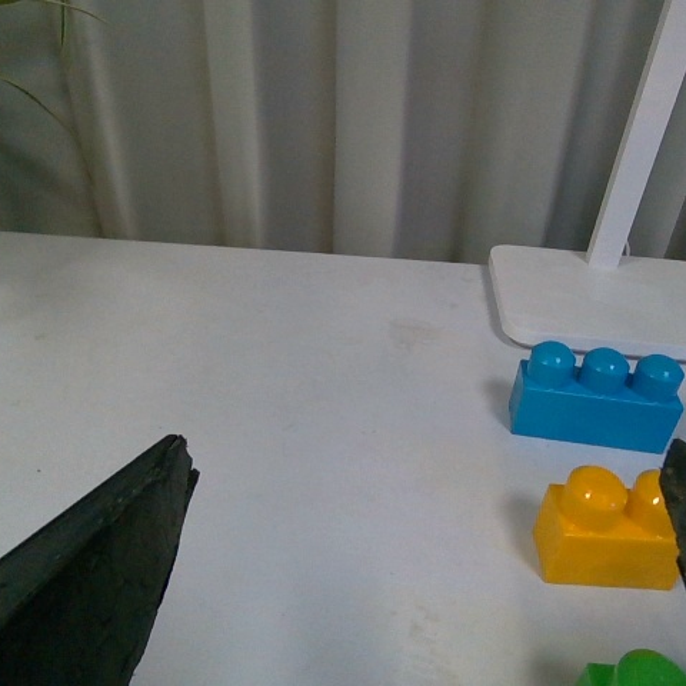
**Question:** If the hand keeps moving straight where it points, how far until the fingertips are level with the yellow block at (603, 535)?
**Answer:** Still 3.9 in.

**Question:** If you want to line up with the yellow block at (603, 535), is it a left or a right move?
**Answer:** From what I can see, right.

